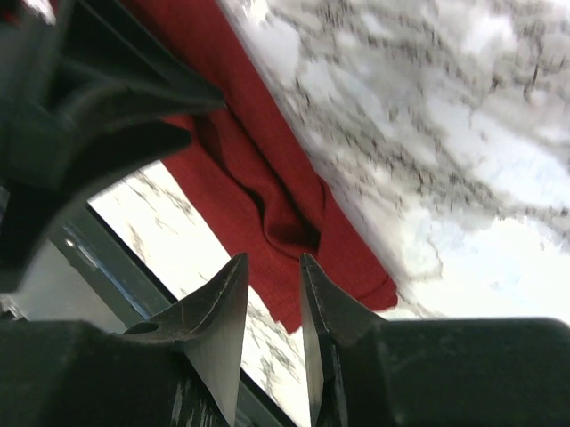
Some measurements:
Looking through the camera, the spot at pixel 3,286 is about 119 mm away.
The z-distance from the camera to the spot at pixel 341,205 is 201 mm.
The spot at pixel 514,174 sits 148 mm from the camera.
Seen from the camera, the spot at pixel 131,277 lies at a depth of 388 mm.
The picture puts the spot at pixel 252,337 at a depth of 307 mm.
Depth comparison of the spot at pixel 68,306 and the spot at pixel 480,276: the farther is the spot at pixel 68,306.
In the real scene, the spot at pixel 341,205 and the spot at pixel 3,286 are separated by 156 mm, point to point.
